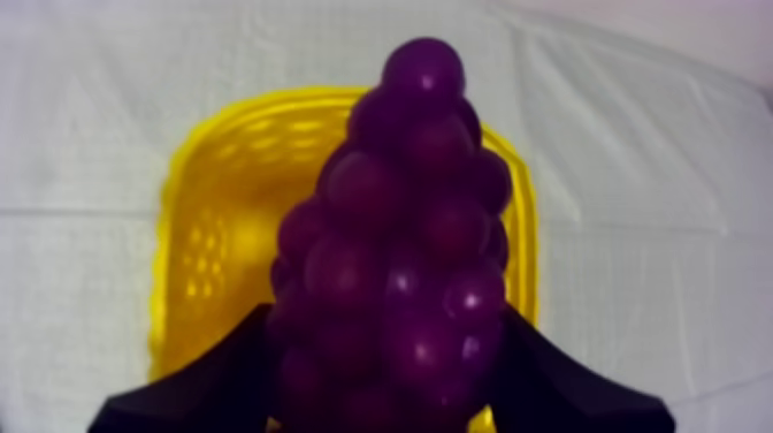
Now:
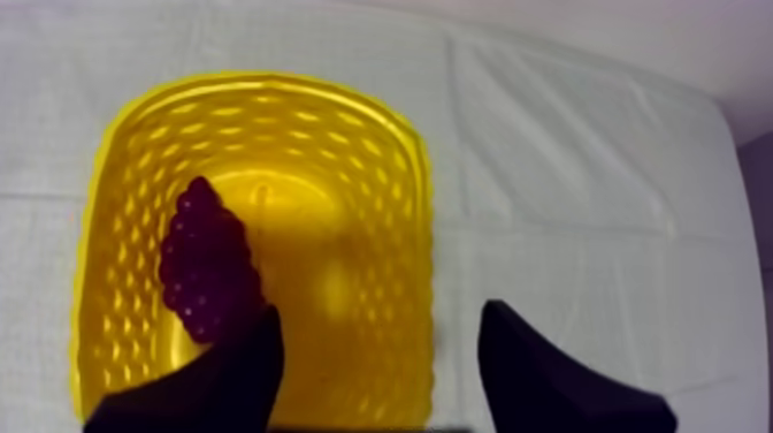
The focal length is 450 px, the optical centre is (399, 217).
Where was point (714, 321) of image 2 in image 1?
[754, 318]
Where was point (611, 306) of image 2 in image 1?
[666, 308]
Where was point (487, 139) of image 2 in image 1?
[557, 140]
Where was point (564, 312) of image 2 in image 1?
[625, 315]
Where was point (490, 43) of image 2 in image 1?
[557, 34]
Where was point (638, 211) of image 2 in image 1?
[693, 211]
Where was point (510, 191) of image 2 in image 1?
[579, 194]
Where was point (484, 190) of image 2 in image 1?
[556, 194]
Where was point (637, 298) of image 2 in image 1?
[689, 299]
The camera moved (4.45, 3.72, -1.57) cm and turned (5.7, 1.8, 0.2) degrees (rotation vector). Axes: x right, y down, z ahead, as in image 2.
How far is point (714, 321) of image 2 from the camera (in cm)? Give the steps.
Same point in image 1: (754, 318)
Lens distortion: too large to triangulate
Depth by eye: about 41.3 cm
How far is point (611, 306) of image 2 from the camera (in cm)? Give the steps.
Same point in image 1: (666, 308)
Lens distortion: too large to triangulate
Depth by eye: about 37.2 cm
